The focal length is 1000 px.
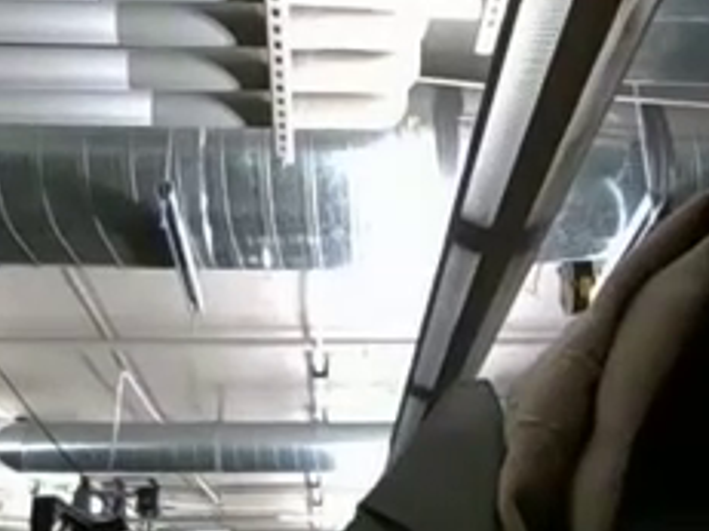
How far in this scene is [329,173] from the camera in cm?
242.9

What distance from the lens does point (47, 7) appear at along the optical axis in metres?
2.06

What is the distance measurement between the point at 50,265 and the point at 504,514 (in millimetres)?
2788

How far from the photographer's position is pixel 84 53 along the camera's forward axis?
2180mm

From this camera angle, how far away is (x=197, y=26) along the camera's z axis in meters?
2.10

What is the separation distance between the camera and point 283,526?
4.97 m

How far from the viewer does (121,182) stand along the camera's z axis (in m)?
2.45

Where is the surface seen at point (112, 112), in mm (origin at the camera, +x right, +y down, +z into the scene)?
(-551, -352, 2327)

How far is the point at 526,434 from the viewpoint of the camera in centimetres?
8.6

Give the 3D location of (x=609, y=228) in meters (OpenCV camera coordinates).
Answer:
(0.662, -0.095, 2.543)

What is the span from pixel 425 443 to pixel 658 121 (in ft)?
8.57

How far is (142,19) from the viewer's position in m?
2.09

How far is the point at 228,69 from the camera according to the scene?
218.3cm

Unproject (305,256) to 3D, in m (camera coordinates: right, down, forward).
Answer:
(-0.121, -0.024, 2.581)
